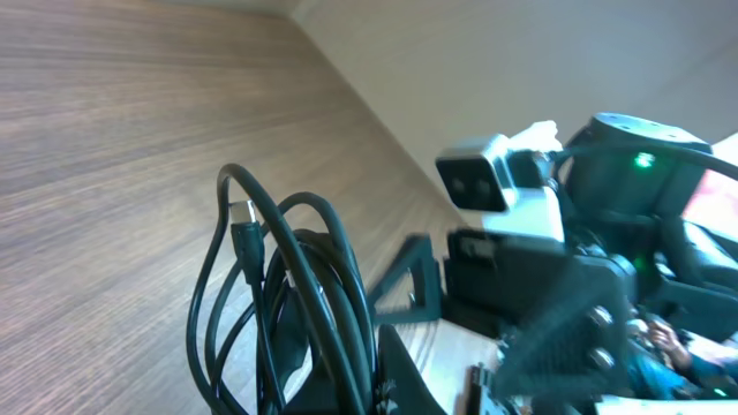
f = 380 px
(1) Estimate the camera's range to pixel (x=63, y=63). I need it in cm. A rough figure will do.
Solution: Its depth is about 37 centimetres.
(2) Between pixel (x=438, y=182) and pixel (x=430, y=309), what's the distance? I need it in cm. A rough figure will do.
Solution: Roughly 65 centimetres.
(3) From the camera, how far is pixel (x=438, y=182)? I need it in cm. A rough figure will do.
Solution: Somewhere near 90 centimetres.
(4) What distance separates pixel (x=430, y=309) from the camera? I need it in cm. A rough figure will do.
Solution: 27 centimetres or so.
